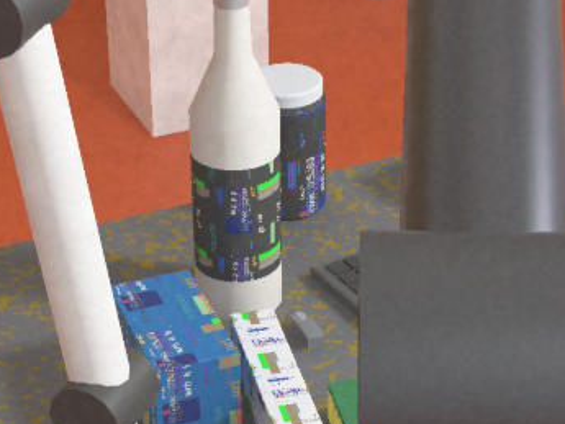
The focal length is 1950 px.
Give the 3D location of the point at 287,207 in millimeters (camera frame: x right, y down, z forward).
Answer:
(5, -5, 1818)

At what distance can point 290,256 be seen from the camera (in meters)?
1.78

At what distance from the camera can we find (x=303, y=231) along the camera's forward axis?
1.82m

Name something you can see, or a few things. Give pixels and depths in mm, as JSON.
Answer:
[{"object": "box", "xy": [279, 400], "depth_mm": 1514}, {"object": "bottle", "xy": [236, 167], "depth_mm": 1611}]

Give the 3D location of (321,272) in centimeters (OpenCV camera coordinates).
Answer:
(3.5, 5.4, 172.9)

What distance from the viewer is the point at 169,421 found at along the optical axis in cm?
152.0

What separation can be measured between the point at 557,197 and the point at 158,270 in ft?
3.53

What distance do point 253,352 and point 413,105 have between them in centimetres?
83.8

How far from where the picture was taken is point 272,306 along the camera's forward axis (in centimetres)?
169.9

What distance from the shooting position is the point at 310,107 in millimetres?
1777

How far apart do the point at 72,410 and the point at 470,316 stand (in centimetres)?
72.4

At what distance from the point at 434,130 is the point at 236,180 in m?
0.90

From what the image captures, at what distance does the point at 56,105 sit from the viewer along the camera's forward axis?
1240 mm

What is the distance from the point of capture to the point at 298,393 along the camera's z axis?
152.1 centimetres

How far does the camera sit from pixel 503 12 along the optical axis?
2.502 feet
